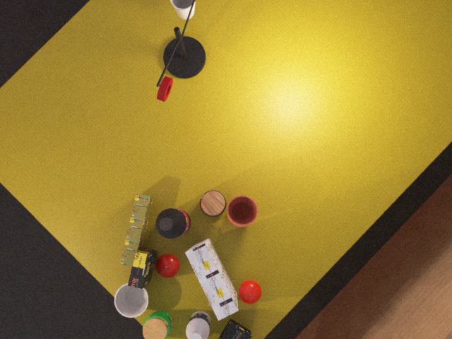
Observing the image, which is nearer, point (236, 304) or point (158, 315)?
point (236, 304)

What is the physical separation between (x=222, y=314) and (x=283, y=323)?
46.37 inches

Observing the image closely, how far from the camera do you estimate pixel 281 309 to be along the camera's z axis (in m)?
1.606

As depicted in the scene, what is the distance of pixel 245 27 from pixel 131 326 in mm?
1386

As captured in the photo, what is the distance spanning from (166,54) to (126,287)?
0.668 meters

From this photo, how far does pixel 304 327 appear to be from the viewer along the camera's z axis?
7.920 ft

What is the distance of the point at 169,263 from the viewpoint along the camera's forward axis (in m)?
1.559

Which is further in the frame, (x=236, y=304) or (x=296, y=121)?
(x=296, y=121)

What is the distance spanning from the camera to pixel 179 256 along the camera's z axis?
1619 mm

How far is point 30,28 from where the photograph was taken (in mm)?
2523

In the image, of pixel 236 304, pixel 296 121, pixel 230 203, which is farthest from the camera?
pixel 296 121

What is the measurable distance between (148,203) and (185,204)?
0.121m

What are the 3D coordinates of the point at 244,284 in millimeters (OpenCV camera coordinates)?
(51, 313, 1567)

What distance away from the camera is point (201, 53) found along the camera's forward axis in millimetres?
1651

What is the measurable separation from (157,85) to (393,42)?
2.340ft

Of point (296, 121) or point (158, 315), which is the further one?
point (296, 121)

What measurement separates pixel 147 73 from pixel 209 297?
27.30 inches

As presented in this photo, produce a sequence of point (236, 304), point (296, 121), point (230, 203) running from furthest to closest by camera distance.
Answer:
1. point (296, 121)
2. point (230, 203)
3. point (236, 304)

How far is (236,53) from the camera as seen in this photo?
1.665m

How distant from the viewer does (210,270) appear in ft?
4.323

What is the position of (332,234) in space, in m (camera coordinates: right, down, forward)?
(0.302, 0.184, 1.622)

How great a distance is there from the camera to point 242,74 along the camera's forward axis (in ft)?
5.446

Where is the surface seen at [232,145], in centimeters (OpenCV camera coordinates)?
(1.7, -6.8, 164.4)
